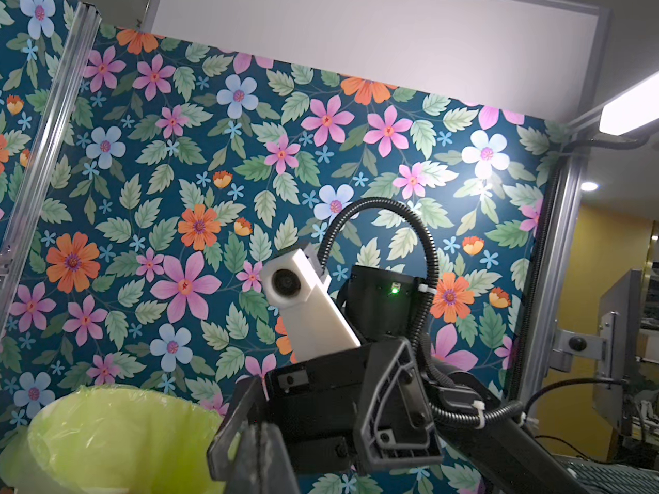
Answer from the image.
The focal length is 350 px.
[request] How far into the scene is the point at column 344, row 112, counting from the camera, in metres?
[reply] The distance from the camera to the point at column 344, row 112 is 0.736 meters.
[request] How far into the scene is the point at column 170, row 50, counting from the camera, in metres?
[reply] The distance from the camera to the point at column 170, row 50 is 0.713 meters.
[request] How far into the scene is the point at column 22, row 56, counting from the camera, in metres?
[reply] The distance from the camera to the point at column 22, row 56 is 0.552 meters.
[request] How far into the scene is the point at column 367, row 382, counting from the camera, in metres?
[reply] The distance from the camera to the point at column 367, row 382 is 0.203 meters.
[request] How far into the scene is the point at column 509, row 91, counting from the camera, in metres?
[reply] The distance from the camera to the point at column 509, row 91 is 0.802 meters.
